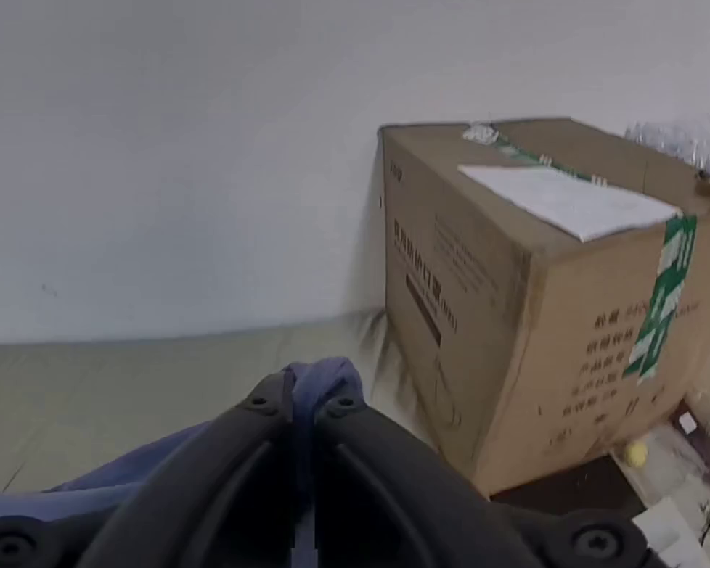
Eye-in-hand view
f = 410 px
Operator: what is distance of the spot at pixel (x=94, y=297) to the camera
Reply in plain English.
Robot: Estimated at 97.2 cm.
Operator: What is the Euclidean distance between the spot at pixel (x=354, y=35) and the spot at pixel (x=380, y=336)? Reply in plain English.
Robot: It comes to 72.7 cm.
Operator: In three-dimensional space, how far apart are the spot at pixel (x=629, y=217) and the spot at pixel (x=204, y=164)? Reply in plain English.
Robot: It's about 82.8 cm.
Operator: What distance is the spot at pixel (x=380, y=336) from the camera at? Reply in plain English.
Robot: Around 106.3 cm.
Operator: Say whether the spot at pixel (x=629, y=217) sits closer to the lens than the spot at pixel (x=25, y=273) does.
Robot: Yes.
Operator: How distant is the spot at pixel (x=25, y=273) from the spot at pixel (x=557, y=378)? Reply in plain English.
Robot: Roughly 123.1 cm in a straight line.
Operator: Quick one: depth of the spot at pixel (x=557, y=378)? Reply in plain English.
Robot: Approximately 51.9 cm.
